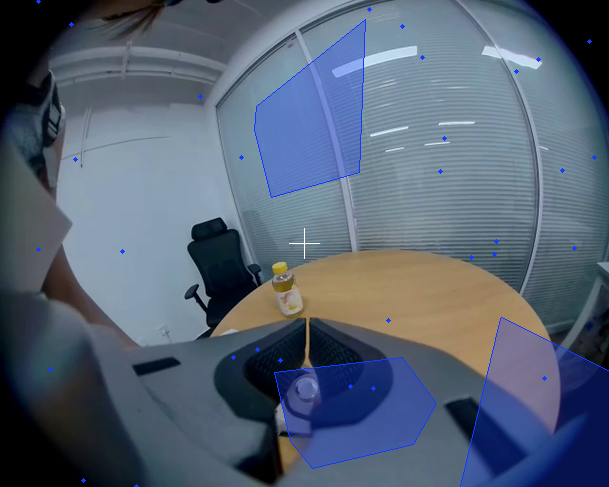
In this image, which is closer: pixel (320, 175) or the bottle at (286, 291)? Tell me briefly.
The bottle at (286, 291) is closer to the camera.
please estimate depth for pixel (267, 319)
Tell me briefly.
Close to 0.433 m.
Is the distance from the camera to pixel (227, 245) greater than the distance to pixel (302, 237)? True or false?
true
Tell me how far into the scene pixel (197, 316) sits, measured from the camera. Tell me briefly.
Roughly 1.164 m.
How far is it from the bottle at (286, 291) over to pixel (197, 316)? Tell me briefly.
I'd say 1.417 m.
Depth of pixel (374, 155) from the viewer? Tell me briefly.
It's about 0.612 m away.
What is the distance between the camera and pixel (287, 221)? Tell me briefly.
It's roughly 1.060 m from the lens.
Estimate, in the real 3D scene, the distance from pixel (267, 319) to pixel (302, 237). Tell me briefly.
roughly 0.686 m
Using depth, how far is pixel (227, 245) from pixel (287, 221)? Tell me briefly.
That's roughly 0.701 m.
